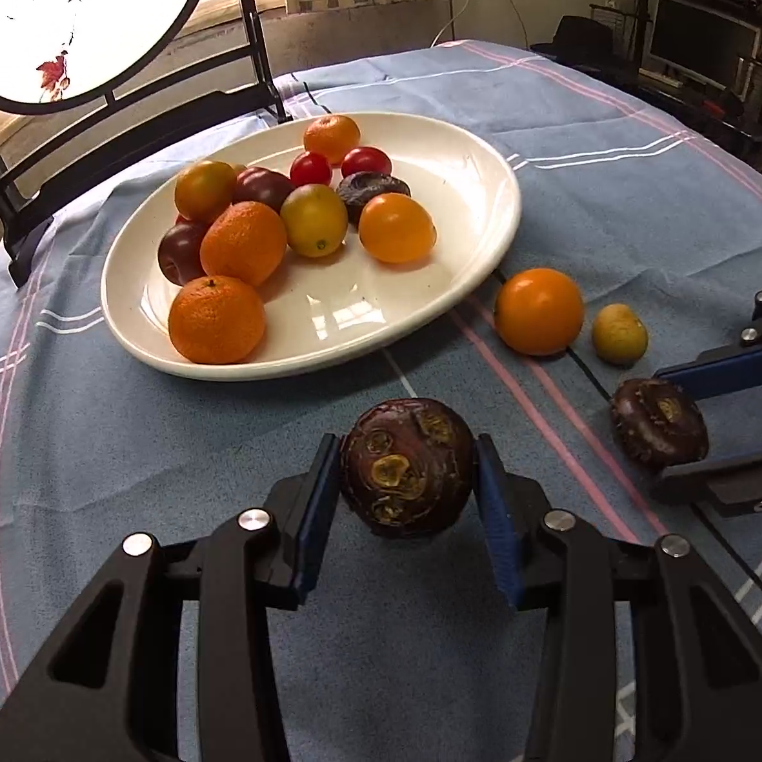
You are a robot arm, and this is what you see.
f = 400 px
Operator: is the dark purple wrinkled fruit located at x=409, y=448 thinner than 2.3 inches across
Answer yes or no.
Robot: yes
Operator: Nearer to camera: the black stand located at x=90, y=175, or the dark purple wrinkled fruit located at x=409, y=448?
Robot: the dark purple wrinkled fruit
Operator: Using depth, how far is the dark purple wrinkled fruit located at x=409, y=448 from the orange located at x=538, y=311?
Robot: approximately 3.1 inches
